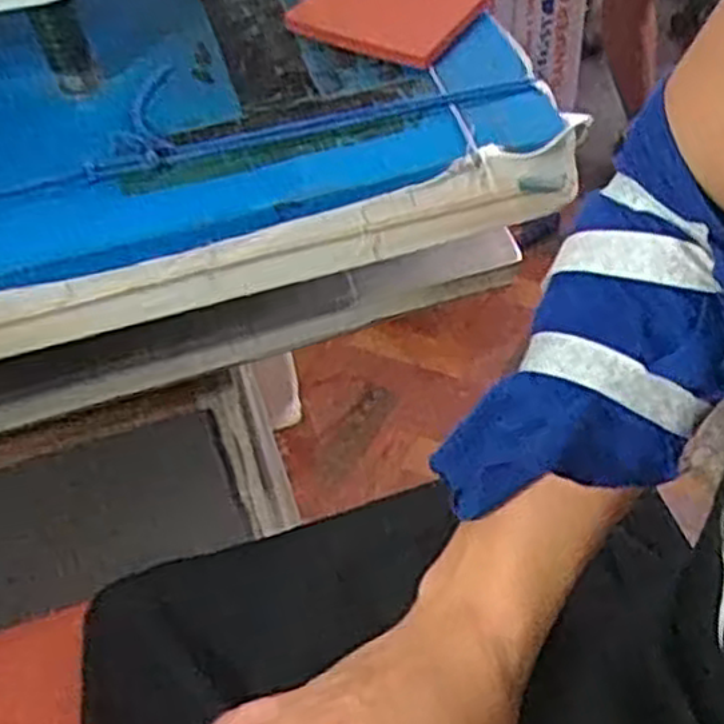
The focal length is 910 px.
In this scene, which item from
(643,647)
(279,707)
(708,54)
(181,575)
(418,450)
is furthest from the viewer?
(418,450)

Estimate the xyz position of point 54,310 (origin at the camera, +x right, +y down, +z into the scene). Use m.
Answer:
(-0.135, -0.023, 0.454)

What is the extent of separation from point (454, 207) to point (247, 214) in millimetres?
104

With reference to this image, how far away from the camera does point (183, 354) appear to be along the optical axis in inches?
22.86

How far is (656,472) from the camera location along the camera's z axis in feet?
1.214

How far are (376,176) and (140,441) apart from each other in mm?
290

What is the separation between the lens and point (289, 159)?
46.6 cm

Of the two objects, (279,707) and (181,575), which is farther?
(181,575)

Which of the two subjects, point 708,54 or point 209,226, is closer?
point 708,54

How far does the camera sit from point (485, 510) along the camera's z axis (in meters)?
0.373

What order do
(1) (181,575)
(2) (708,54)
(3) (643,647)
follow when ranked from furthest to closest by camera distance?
(1) (181,575) → (3) (643,647) → (2) (708,54)

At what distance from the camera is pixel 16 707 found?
428mm

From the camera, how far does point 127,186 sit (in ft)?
1.511

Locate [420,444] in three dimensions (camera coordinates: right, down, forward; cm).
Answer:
(10.7, 14.3, 158.2)

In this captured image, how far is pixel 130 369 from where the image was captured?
0.577 meters

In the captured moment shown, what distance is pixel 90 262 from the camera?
0.440 meters

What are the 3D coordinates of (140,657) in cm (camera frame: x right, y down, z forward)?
(-9.6, 13.4, 44.0)

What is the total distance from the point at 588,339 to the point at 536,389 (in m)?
0.029

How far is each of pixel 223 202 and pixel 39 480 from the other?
287mm

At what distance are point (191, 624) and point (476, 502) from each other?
0.516 feet

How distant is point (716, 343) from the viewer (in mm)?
335

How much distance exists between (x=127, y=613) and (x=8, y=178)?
0.685ft
